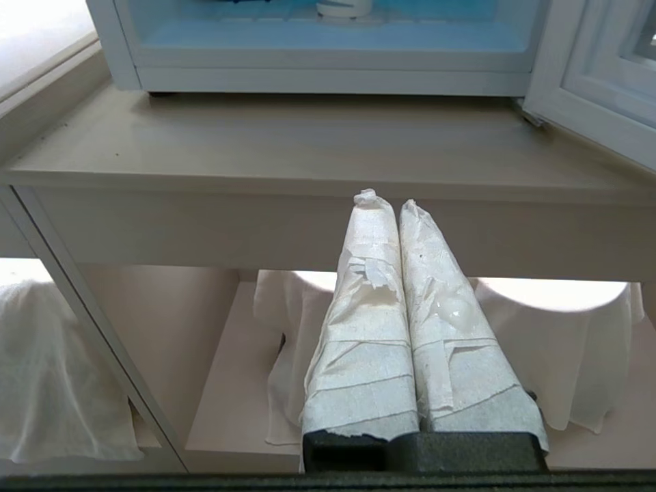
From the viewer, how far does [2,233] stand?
40.2 centimetres

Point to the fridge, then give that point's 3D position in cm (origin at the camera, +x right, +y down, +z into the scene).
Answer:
[329,69], at (0.1, -14.8, 37.3)

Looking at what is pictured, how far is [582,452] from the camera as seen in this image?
64.0 centimetres

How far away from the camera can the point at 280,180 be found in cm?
32.0

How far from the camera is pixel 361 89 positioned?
38.2 centimetres

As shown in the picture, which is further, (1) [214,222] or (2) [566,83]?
(1) [214,222]

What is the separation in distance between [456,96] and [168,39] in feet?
0.842

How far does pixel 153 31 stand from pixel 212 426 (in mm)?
557

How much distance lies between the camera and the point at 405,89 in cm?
37.8

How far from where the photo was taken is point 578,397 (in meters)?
0.616

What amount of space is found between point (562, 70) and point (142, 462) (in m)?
0.774

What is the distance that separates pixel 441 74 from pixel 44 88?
1.084 ft

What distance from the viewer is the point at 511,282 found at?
21.93 inches

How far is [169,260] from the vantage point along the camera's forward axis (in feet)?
1.323

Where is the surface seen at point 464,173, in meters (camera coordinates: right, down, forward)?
(0.099, -0.053, 0.317)

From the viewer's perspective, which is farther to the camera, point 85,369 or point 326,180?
point 85,369

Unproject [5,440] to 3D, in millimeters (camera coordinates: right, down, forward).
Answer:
(-484, 292, 698)

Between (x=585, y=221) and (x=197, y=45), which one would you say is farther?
(x=197, y=45)
